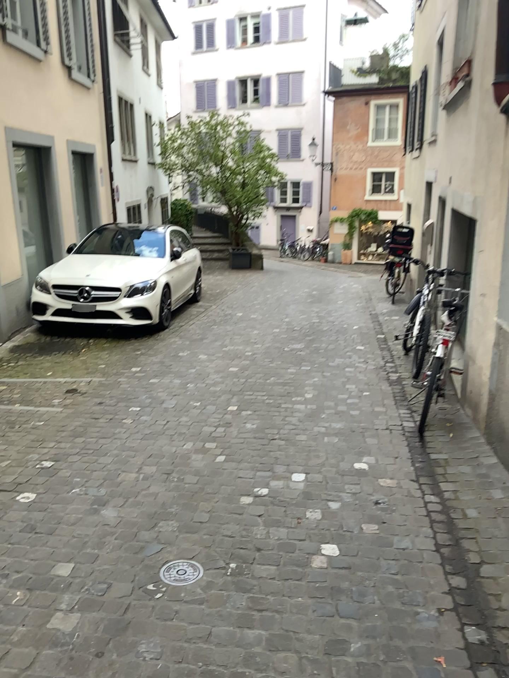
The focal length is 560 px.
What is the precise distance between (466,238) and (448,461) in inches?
67.7

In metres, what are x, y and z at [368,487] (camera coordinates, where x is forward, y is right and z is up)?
(3.25, 0.66, -0.90)

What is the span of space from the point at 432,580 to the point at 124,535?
1437mm

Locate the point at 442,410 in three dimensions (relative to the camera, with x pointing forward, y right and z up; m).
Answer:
(4.35, 1.46, -0.61)

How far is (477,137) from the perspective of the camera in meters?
3.92

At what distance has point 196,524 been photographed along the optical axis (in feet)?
9.39

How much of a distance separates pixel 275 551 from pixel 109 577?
759 mm

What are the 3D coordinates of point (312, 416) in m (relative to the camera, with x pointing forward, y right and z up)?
(4.43, 0.47, -0.66)

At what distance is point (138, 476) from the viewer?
3.37m

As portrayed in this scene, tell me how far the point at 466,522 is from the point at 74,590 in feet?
6.21

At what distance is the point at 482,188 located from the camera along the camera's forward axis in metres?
3.90

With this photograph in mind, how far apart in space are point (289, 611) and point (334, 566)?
37cm

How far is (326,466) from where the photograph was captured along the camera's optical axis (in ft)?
11.6

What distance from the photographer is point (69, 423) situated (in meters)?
4.24

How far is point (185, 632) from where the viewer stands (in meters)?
2.10

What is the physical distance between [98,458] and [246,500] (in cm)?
110

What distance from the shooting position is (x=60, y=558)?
256cm

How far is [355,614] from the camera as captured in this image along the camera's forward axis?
221 cm
